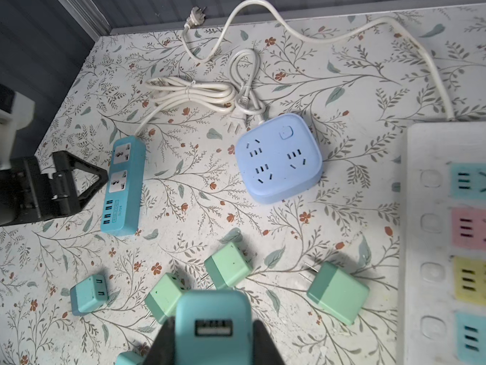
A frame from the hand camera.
If the two objects were slid sideways until they lined up along the camera's line of sight, which would be blocked from view, the green plug @ (226, 265) or the long white plastic power strip?
A) the green plug
B) the long white plastic power strip
A
Which fits the blank to make this false, closer to or farther from: 'the green plug @ (226, 265) is ___ the camera than the long white plastic power strip'?
A) farther from
B) closer to
B
Which border of the image, right or left, is farther from the teal plug @ (337, 292)?
A) left
B) right
A
If a cloth is pulled across the picture starting from the left edge, which gets covered first: the teal plug @ (337, 292) or the long white plastic power strip?
A) the long white plastic power strip
B) the teal plug
B
If y increases upward from the bottom of the image, is the y of the teal plug @ (337, 292) minus the y of the long white plastic power strip negative or positive?
A) negative
B) positive
B
Would sliding the green plug @ (226, 265) a little rightward in the image bring it nearer to the long white plastic power strip?
A) yes
B) no
A
